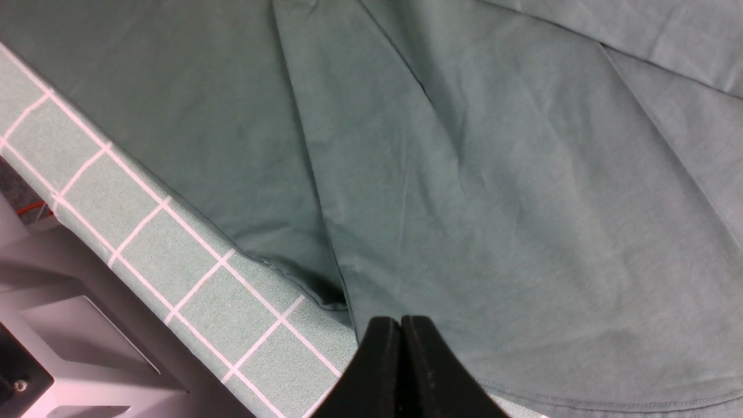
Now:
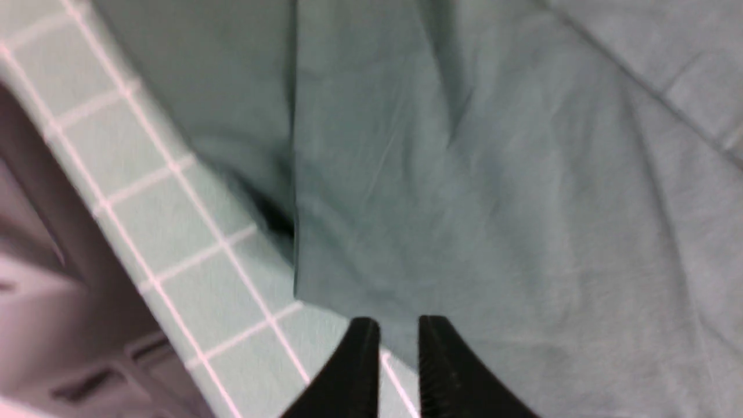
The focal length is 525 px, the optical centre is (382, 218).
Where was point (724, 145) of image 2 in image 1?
[724, 87]
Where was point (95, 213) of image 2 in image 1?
[168, 323]
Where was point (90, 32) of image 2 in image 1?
[120, 167]
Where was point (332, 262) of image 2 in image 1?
[384, 308]
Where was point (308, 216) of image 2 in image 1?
[352, 274]
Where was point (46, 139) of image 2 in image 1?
[112, 267]
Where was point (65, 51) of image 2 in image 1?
[104, 190]
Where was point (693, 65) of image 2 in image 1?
[670, 24]
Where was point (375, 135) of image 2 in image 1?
[389, 181]
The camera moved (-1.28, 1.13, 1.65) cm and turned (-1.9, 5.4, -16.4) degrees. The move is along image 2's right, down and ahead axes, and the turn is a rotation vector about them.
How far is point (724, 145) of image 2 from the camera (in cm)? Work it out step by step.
In image 1: (724, 87)
Lens distortion: small
Without the rotation = (724, 87) rotated by (1.9, -5.4, 16.4) degrees = (683, 167)
Shift in x = 683 − 724 = -41 px
Pixels from centre = 683 − 382 = 301 px
Depth = (focal length × move right − pixels from centre × move ahead) / shift = (525 × (-1.28) − 301 × 1.65) / (-41) = (-672 − 496.65) / (-41) = -1168.65 / (-41) = 28.5 cm
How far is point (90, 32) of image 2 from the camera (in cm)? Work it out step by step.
In image 1: (120, 167)
Lens distortion: small
Without the rotation = (120, 167) rotated by (1.9, -5.4, 16.4) degrees = (83, 63)
Shift in y = 63 − 32 = 31 px
Pixels from centre = 63 − 218 = -155 px
Depth = (focal length × move down − pixels from centre × move ahead) / shift = (525 × 1.13 − (-155) × 1.65) / 31 = (593.25 − (-255.75)) / 31 = 849 / 31 = 27.4 cm
